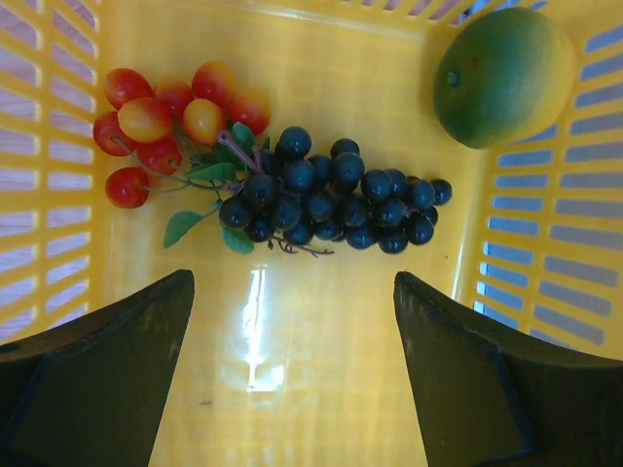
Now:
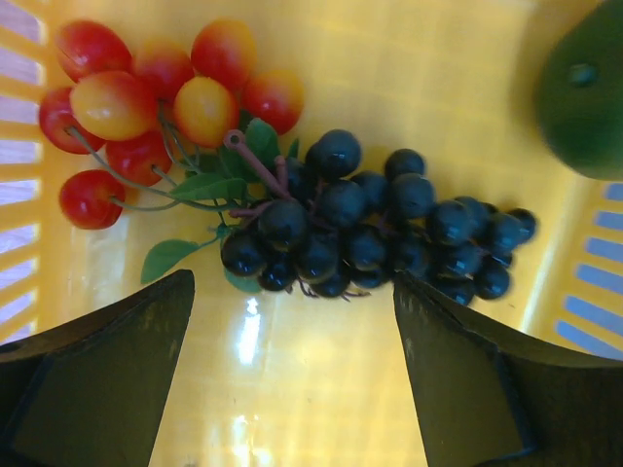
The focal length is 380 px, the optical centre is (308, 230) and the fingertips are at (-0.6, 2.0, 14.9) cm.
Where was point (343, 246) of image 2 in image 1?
[304, 206]
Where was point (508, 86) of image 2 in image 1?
[417, 92]
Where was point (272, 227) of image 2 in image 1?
[252, 190]
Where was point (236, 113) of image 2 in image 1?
[224, 121]
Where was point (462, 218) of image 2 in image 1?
[385, 180]
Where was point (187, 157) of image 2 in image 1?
[192, 155]
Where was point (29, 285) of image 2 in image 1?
[84, 253]
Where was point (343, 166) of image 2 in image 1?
[299, 150]
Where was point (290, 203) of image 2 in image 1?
[263, 175]
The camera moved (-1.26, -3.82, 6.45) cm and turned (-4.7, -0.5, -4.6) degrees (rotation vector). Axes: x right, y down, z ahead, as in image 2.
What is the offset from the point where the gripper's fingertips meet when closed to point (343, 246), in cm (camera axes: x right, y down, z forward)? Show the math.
Match in image 1: (304, 206)
Lens distortion: small
Without the rotation = (304, 206) rotated by (4.7, 0.5, 4.6) degrees = (311, 174)
Shift in y = 174 - 246 = -72 px
Pixels from centre = 174 - 230 = -56 px
Depth = (focal length × move down - pixels from centre × move ahead) / shift = (380 × (-3.82) - (-56) × 6.45) / (-72) = (-1451.6 - (-361.2)) / (-72) = -1090.4 / (-72) = 15.1 cm
Right of the camera = (x - centre x) × depth / focal length = (343 - 308) × 15.1 / 380 = 1.4 cm
Down from the camera = (y - centre y) × depth / focal length = (246 - 230) × 15.1 / 380 = 0.6 cm
Offset = (right, down, depth) - fingertips = (1.4, 0.6, 15.1) - (-0.6, 2.0, 14.9) = (2.0, -1.4, 0.2) cm
Between the fingers? maybe
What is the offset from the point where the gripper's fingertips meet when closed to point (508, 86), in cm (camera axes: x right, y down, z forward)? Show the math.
Match in image 1: (417, 92)
Lens distortion: small
Without the rotation = (417, 92) rotated by (4.7, 0.5, 4.6) degrees = (437, 65)
Shift in x = 437 - 508 = -71 px
Pixels from centre = 437 - 308 = 129 px
Depth = (focal length × move right - pixels from centre × move ahead) / shift = (380 × (-1.26) - 129 × 6.45) / (-71) = (-478.8 - 832.05) / (-71) = -1310.85 / (-71) = 18.5 cm
Right of the camera ≈ 9.9 cm
Down from the camera ≈ -7.2 cm
Offset = (right, down, depth) - fingertips = (9.9, -7.2, 18.5) - (-0.6, 2.0, 14.9) = (10.5, -9.2, 3.6) cm
Between the fingers? no
